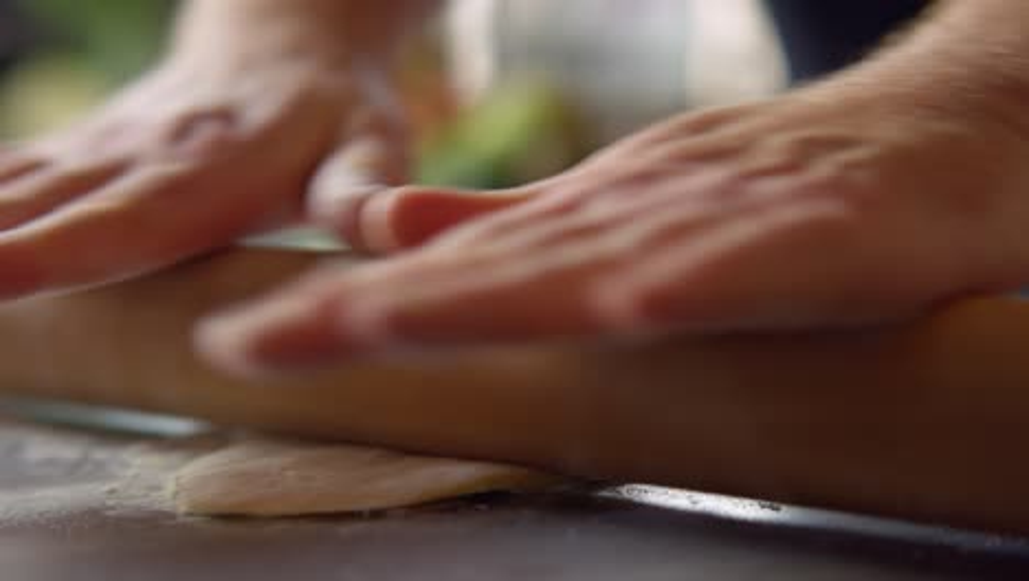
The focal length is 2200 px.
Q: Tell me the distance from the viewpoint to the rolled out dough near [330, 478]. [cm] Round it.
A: 55
